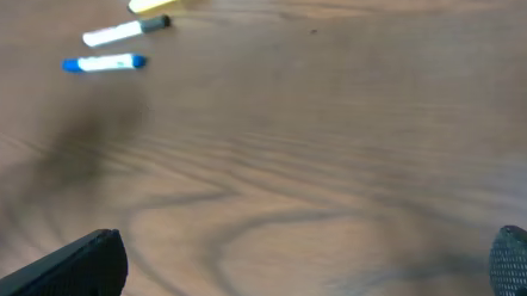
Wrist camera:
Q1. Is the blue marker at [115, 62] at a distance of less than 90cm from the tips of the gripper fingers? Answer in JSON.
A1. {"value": true}

